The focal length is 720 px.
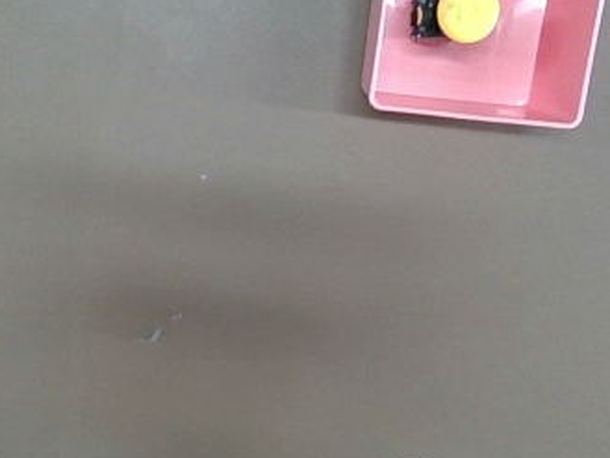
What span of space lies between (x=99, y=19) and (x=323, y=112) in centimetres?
17.9

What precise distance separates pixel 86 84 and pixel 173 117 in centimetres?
6.9

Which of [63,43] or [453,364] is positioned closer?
[63,43]

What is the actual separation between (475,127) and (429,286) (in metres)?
0.129

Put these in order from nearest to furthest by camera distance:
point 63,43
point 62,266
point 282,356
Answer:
point 63,43 → point 62,266 → point 282,356

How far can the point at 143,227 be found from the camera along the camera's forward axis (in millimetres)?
546

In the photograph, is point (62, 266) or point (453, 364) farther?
point (453, 364)

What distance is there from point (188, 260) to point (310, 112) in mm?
148

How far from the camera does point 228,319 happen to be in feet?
1.873

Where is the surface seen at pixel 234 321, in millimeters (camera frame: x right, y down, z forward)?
(-57, 74, 572)

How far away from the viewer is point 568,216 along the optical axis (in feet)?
1.919

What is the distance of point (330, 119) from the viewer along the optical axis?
546mm

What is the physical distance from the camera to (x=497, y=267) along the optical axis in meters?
0.588

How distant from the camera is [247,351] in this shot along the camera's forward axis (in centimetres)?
57.8

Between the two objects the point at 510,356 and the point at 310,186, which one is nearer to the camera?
the point at 310,186

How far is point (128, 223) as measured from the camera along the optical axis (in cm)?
54.4

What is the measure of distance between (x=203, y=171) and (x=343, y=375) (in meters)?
0.202

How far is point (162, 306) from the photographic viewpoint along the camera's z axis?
0.562 meters

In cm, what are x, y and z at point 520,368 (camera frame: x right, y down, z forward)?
(17.4, 11.4, 60.9)

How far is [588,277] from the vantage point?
598 millimetres

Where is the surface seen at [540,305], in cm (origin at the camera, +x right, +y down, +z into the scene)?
(18.7, 6.1, 59.9)

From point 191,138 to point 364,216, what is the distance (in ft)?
0.479

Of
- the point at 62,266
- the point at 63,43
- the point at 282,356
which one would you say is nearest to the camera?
the point at 63,43
